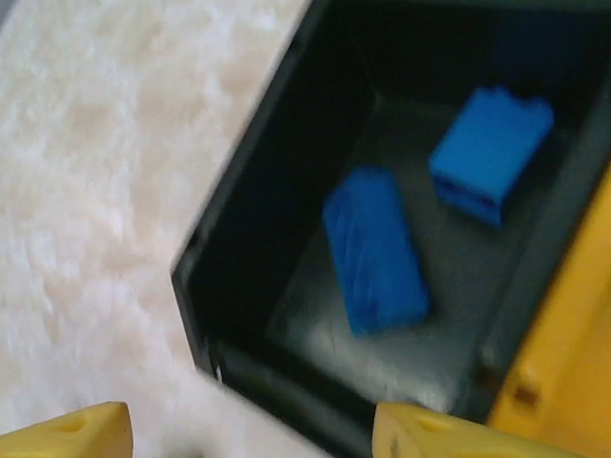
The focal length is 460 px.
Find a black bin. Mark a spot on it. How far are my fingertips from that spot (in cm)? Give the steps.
Where the fingertips would meet: at (253, 425), depth ≈ 9.3 cm
Black bin: at (385, 58), depth ≈ 20.7 cm
Ahead = object depth − fingertip depth = 20.7 − 9.3 = 11.4 cm
Right of the fingertips ≈ 6.1 cm
Down from the fingertips ≈ -12.4 cm
Straight-line distance = √(ahead² + right² + down²) = √(11.4² + 6.1² + (-12.4)²) = 17.9 cm
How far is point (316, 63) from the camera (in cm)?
19.2
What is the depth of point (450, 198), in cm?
20.2
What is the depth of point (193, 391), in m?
0.255
